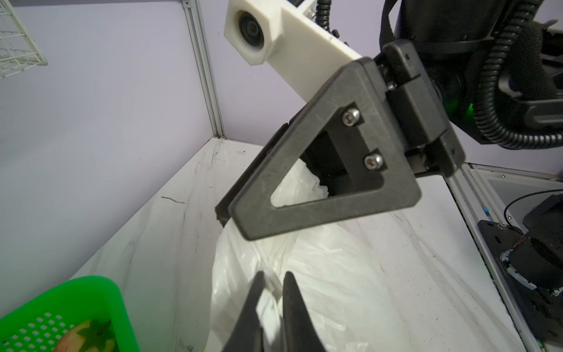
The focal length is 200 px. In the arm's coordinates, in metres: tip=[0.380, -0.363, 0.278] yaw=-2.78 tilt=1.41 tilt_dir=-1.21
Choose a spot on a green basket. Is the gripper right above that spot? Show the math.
Green basket: at (86, 298)
Spot straight below the gripper: (274, 288)
Gap right in the picture ≈ -0.248 m
Gap up in the picture ≈ 0.073 m, ignoring height (the point only appears below the landing spot because of the viewpoint)
Picture right, in the arm's axes = (cos(yaw), sin(yaw)) = (cos(-2.78), sin(-2.78)) = (-0.935, -0.354)
Picture up, in the arm's axes = (-sin(yaw), cos(yaw)) = (0.354, -0.935)
Move = gap right × picture right + gap up × picture up = -0.248 × (-0.935, -0.354) + 0.073 × (0.354, -0.935) = (0.258, 0.020) m
Target = tip + move = (0.380, -0.363) + (0.258, 0.020) = (0.638, -0.343) m
Length of the move = √(0.258² + 0.020²) = 0.259 m
Lined up (within 0.02 m)? 0.259 ≥ 0.02, so no
